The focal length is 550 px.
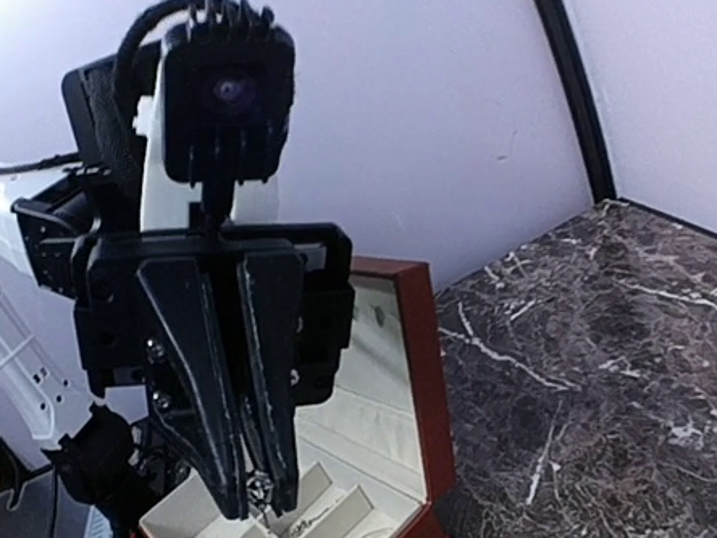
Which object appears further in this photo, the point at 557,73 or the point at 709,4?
the point at 557,73

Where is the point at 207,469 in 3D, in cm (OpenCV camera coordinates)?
(-4.0, 5.4, 13.8)

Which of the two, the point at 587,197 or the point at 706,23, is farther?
the point at 587,197

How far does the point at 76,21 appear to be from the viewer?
21.75 inches

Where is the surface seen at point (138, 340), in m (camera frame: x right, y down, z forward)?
(-0.073, 0.023, 0.173)

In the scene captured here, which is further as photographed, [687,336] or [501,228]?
[501,228]

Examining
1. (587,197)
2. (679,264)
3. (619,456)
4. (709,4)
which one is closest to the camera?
(619,456)

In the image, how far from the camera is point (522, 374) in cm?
53.3

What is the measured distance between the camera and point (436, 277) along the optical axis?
795 millimetres

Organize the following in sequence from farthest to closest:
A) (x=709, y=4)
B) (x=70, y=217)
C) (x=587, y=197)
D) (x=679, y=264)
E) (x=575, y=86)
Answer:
1. (x=587, y=197)
2. (x=575, y=86)
3. (x=679, y=264)
4. (x=709, y=4)
5. (x=70, y=217)

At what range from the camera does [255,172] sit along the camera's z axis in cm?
16.9

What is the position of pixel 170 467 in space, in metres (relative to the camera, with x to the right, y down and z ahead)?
(-0.219, 0.234, 0.596)

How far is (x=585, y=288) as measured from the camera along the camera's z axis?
0.609m

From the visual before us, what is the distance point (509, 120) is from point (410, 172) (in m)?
0.167

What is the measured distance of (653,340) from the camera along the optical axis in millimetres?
490

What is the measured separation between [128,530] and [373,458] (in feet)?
0.988

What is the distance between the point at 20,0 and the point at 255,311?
614 mm

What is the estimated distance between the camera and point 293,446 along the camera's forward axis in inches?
5.37

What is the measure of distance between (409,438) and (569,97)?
59.6 centimetres

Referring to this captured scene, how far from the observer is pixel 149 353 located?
170 mm

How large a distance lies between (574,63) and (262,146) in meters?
0.701

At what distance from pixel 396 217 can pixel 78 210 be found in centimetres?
52.2

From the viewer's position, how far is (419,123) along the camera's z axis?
0.716m
